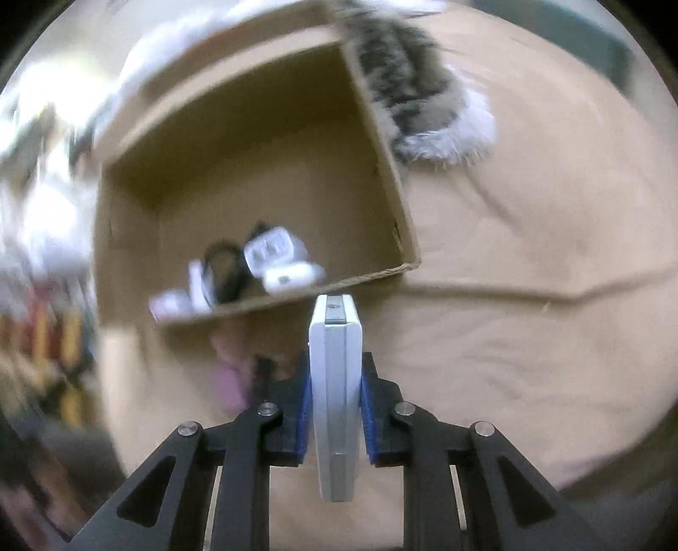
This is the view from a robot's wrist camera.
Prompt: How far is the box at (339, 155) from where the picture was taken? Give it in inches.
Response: roughly 9.0 in

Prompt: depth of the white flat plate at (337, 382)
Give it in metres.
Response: roughly 0.096 m

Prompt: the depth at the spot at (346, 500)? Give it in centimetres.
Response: roughly 11.0 cm

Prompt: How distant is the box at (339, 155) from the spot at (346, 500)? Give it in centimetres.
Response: roughly 27.6 cm

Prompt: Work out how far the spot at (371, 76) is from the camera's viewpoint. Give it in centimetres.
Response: roughly 21.6 cm

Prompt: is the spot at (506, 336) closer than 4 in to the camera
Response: no

